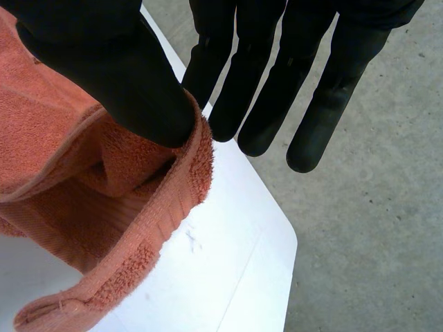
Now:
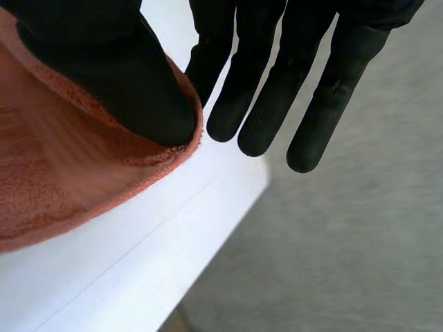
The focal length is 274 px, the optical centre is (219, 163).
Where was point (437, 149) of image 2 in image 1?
out of view
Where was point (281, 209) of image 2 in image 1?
[320, 265]
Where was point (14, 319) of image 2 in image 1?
out of view
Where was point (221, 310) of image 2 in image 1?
out of view
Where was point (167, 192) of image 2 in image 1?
[210, 292]
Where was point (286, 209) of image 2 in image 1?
[326, 263]
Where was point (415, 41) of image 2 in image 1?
[399, 64]
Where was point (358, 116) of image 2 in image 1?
[370, 146]
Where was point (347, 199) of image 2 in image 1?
[389, 234]
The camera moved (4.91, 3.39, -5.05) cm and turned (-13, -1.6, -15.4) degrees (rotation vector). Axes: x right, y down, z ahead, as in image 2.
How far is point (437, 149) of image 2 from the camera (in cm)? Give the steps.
Match in image 1: out of view, so can't triangulate
Estimated depth ~ 61.5 cm
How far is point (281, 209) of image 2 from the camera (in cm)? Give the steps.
Match in image 1: (320, 265)
Lens distortion: small
Corrected for the turn = (320, 265) rotated by (13, 1.6, 15.4) degrees = (301, 222)
Disparity in x = 301 - 281 = 20 px
Pixels from centre = 301 - 219 = 82 px
Depth = (focal length * move right - pixels from centre * move ahead) / disparity = (274 * 4.91 - 82 * (-5.05)) / 20 = (1345.34 - (-414.1)) / 20 = 1759.44 / 20 = 88.0 cm
